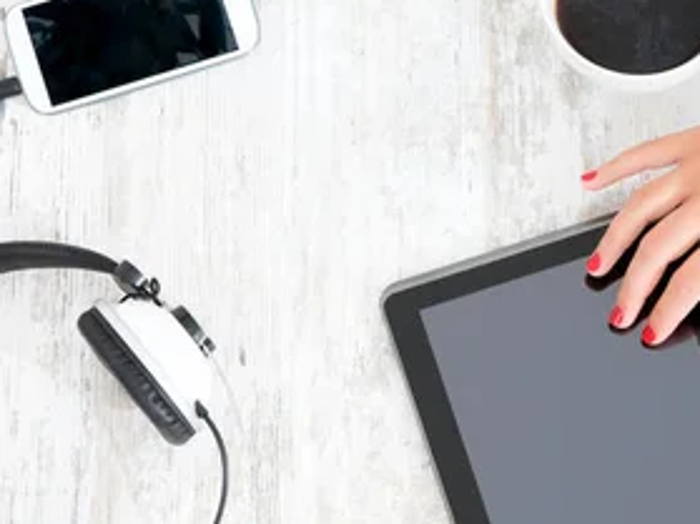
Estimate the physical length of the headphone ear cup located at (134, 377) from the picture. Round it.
8 centimetres
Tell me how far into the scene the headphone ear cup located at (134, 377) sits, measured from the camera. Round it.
118 centimetres
